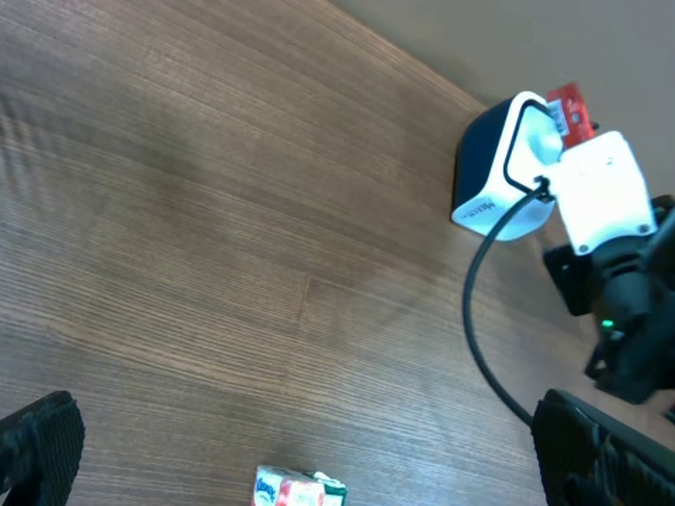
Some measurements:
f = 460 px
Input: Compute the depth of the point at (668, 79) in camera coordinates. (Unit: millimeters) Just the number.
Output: 487
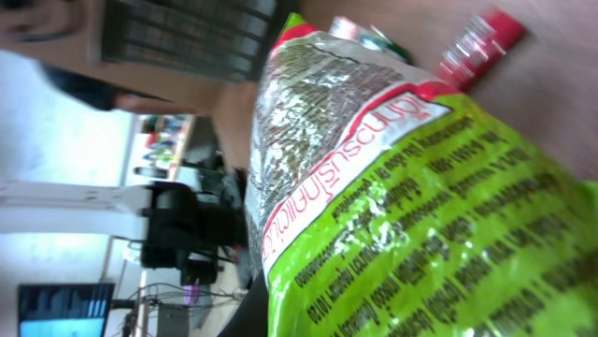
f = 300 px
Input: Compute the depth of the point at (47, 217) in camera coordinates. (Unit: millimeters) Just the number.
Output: 350
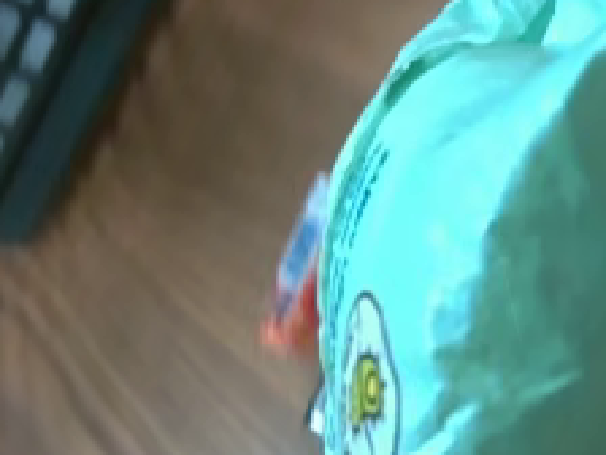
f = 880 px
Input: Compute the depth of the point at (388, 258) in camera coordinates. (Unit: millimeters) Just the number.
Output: 69
